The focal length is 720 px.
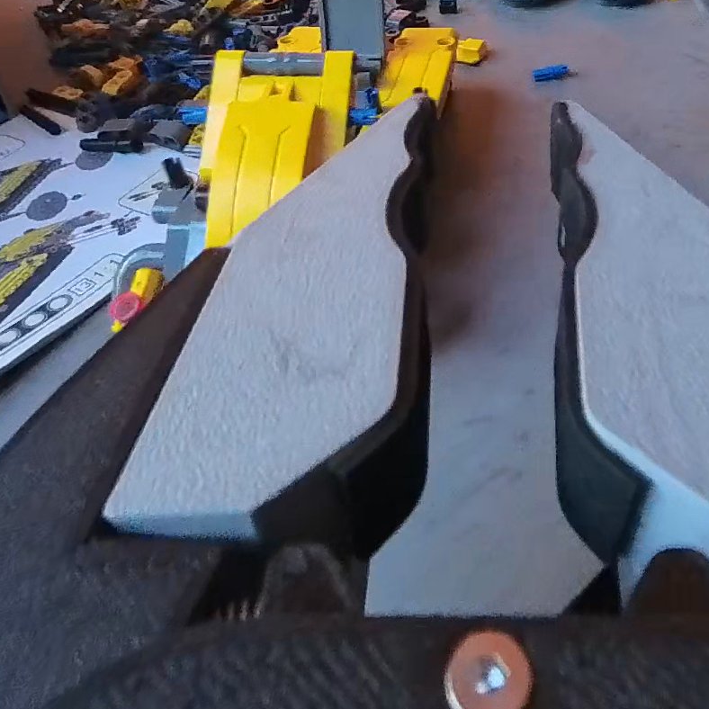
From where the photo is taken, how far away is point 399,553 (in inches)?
6.86

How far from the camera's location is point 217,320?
8.9 centimetres

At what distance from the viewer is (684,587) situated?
61mm

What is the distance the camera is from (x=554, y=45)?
0.980 feet

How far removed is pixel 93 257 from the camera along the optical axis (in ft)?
0.841

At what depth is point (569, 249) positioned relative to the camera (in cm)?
10.4

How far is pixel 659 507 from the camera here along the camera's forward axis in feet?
0.222

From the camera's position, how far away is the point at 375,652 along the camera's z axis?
0.193ft
